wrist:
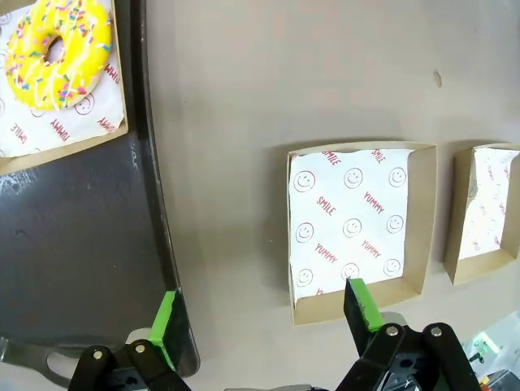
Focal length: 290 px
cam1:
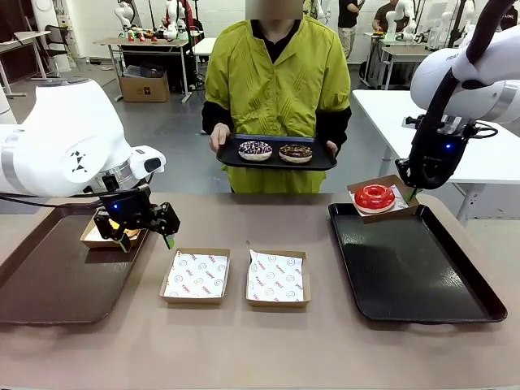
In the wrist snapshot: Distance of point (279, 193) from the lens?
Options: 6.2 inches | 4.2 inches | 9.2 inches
9.2 inches
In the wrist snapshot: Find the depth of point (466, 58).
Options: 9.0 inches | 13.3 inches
9.0 inches
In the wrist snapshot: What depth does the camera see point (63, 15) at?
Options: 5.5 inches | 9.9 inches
5.5 inches
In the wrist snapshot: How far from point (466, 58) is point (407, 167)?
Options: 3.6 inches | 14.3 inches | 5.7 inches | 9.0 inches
5.7 inches
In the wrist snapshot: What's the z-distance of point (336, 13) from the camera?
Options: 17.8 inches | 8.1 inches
8.1 inches
